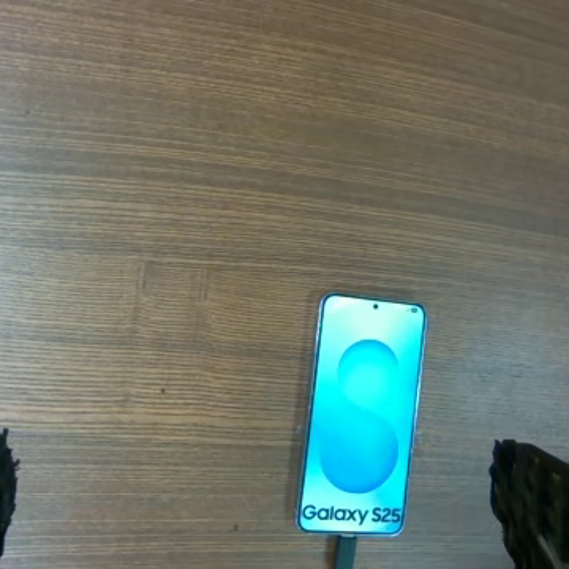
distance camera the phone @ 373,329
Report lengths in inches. It's roughly 12.5 in from the lens.
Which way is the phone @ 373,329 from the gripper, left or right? Confirmed: right.
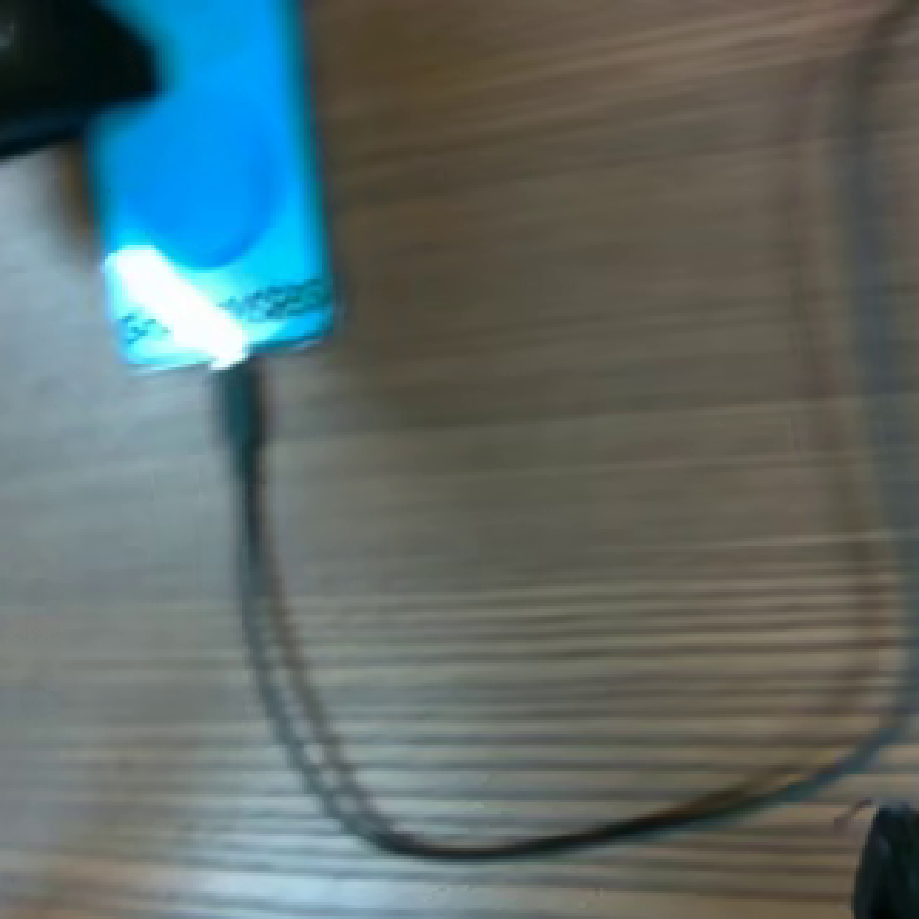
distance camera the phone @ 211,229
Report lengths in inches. It's roughly 10.4 in from the lens.
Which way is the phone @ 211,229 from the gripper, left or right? Confirmed: left.
